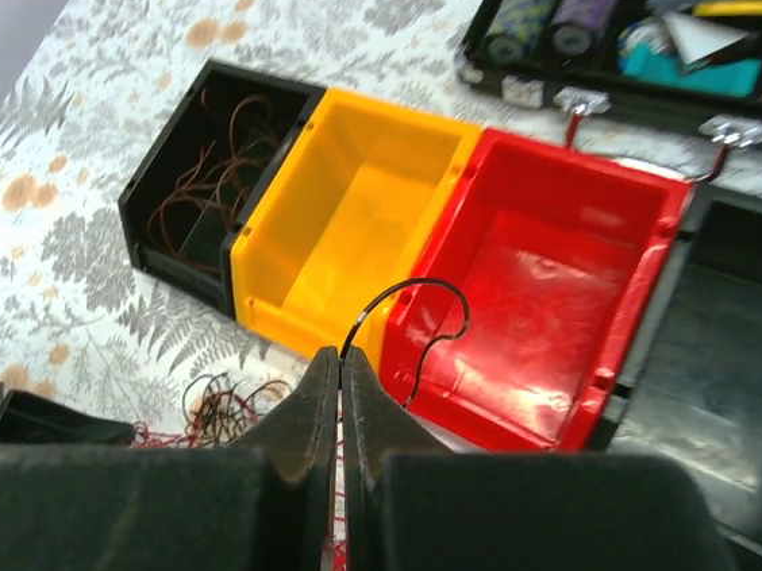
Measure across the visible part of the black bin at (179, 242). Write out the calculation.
Real size ≈ 17.7 cm
Edge pixels: (166, 281), (251, 72)
Size in pixels = √((251 − 166)² + (281 − 72)²) = 226 px
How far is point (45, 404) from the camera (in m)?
0.335
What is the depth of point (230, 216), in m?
0.467
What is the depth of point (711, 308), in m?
0.324
